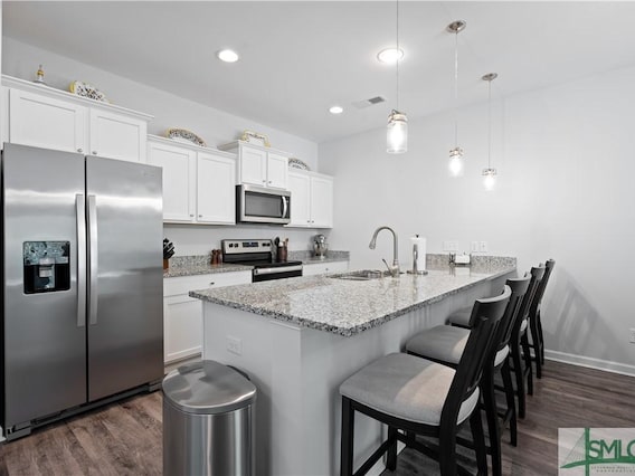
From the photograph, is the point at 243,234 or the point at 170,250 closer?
the point at 170,250

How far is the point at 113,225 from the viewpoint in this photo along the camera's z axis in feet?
7.68

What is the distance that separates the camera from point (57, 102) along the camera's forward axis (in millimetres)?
2386

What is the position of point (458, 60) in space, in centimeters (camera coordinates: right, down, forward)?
(116, -145, 280)

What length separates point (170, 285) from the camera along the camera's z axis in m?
2.86

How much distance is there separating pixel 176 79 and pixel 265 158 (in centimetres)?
123

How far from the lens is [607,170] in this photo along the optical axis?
9.90ft

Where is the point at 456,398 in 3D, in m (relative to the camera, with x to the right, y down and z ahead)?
(0.45, 0.52, 1.10)

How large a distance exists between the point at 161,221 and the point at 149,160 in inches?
29.8

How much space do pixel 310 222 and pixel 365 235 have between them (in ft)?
2.55

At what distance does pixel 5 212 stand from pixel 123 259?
0.69 meters

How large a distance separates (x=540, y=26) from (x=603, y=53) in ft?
2.71

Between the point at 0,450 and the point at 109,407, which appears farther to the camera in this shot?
the point at 109,407

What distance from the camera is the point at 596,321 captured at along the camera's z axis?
10.1ft

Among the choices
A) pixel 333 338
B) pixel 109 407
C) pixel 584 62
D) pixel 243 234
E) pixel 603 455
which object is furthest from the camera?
pixel 243 234

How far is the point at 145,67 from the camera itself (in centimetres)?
290

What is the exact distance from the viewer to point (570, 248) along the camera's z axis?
3.19m

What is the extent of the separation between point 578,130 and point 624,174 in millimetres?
548

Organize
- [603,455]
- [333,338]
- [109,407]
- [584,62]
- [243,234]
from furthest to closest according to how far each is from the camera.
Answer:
[243,234] > [584,62] > [109,407] > [603,455] > [333,338]

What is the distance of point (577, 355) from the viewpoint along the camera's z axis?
3171 mm

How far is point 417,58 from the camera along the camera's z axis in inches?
108

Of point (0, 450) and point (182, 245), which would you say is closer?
point (0, 450)

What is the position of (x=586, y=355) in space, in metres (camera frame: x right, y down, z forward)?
(2.45, 1.08, 3.13)
